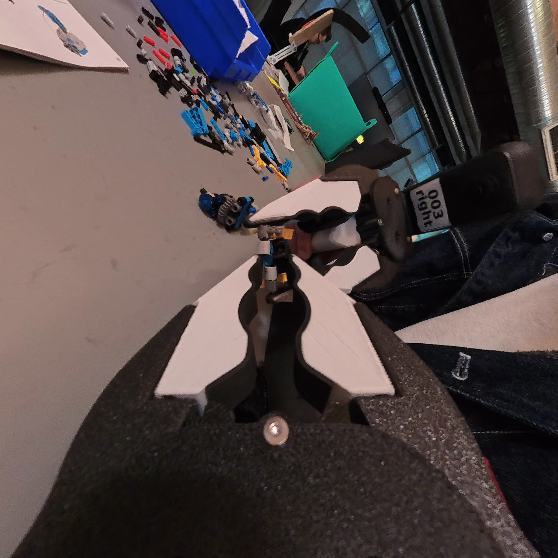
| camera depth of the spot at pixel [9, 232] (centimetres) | 11.2 |
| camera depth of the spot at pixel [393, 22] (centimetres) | 436.5 |
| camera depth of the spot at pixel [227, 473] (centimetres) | 4.5 |
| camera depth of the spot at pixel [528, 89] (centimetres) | 255.5 |
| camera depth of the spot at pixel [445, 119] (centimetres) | 448.4 |
